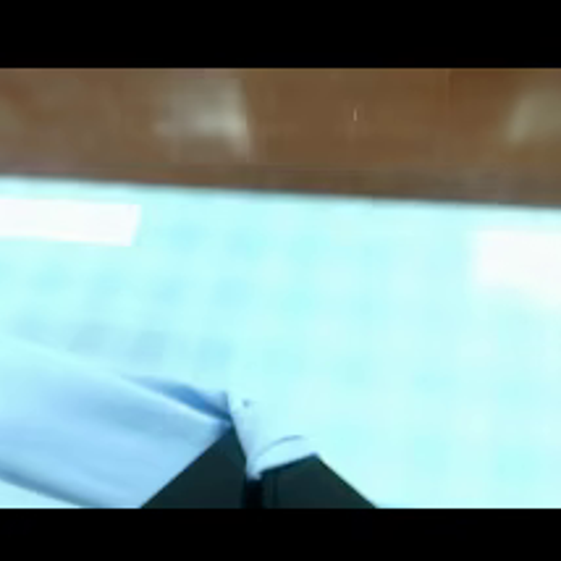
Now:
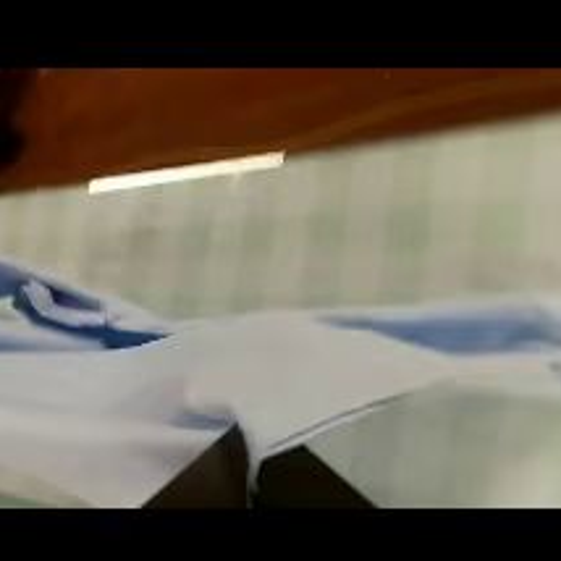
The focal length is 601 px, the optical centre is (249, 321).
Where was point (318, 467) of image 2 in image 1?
on the gripper
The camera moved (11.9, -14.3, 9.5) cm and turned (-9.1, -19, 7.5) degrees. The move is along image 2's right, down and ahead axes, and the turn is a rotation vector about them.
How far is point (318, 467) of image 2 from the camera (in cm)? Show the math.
Match in image 1: it moves with the camera, so can't triangulate
Depth by eye ≈ 15.4 cm
